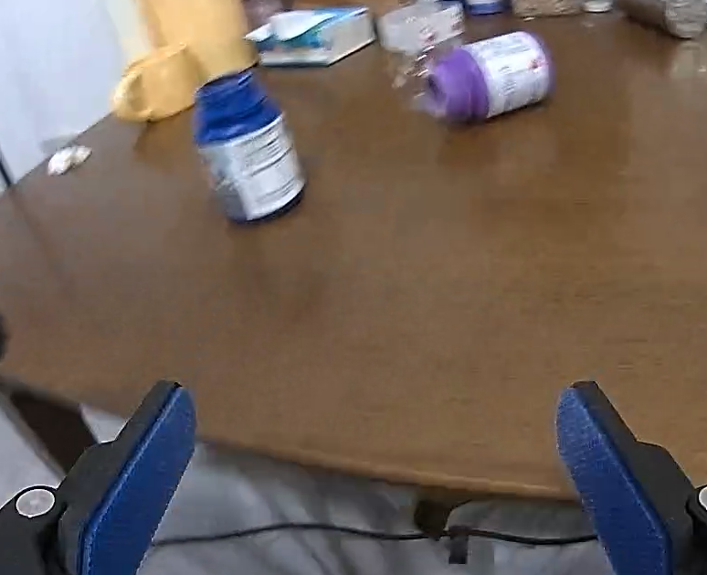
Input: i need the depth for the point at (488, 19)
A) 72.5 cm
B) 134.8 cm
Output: A) 72.5 cm
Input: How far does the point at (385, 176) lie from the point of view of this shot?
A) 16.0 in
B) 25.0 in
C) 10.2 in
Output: A) 16.0 in
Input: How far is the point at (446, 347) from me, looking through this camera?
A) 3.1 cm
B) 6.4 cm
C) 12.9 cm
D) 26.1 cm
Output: D) 26.1 cm
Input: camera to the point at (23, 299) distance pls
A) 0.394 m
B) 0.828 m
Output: A) 0.394 m
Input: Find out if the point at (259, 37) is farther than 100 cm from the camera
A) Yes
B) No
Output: B) No
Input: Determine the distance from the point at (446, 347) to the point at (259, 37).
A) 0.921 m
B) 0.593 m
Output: B) 0.593 m
